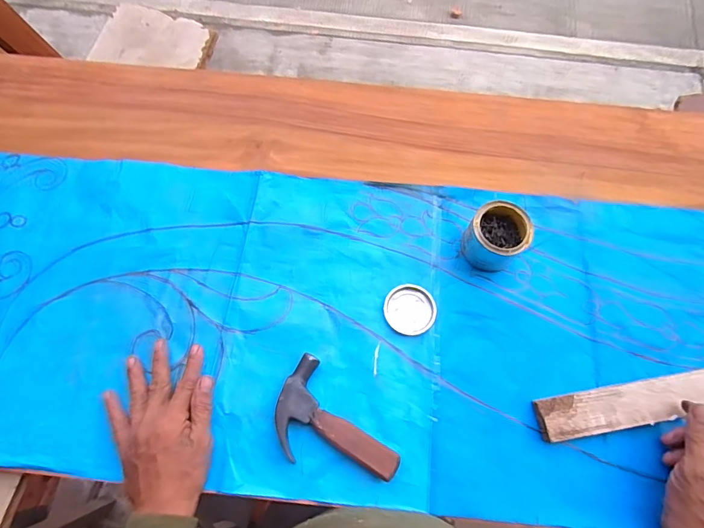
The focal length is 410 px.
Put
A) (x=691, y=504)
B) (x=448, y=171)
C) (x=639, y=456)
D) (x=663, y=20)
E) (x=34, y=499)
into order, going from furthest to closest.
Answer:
(x=663, y=20)
(x=34, y=499)
(x=448, y=171)
(x=639, y=456)
(x=691, y=504)

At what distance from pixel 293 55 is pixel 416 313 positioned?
6.344 feet

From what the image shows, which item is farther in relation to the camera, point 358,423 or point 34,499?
point 34,499

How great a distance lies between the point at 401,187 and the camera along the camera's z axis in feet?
1.92

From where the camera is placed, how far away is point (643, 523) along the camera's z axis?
44.0 centimetres

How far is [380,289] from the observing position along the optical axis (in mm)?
532

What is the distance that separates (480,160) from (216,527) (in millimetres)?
1108

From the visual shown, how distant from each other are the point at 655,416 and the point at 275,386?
435 mm

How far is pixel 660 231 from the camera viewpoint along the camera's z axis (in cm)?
56.3

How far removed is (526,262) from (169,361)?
0.47 meters

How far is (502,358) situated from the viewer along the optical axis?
50.1 cm

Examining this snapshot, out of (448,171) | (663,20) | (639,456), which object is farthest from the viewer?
(663,20)

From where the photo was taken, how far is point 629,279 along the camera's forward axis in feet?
1.76

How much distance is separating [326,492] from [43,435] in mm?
324

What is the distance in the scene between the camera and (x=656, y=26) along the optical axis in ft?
6.49

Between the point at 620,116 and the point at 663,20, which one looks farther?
the point at 663,20

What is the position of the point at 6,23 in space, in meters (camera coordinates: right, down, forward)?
(-0.842, -0.586, 1.001)

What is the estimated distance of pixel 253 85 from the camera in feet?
2.13

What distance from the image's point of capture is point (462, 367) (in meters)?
0.50

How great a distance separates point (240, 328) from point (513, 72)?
2002 mm

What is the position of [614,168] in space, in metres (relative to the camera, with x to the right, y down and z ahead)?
(0.382, -0.139, 0.599)

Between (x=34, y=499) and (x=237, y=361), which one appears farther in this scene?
(x=34, y=499)

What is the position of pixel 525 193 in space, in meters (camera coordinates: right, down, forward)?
(0.250, -0.102, 0.592)
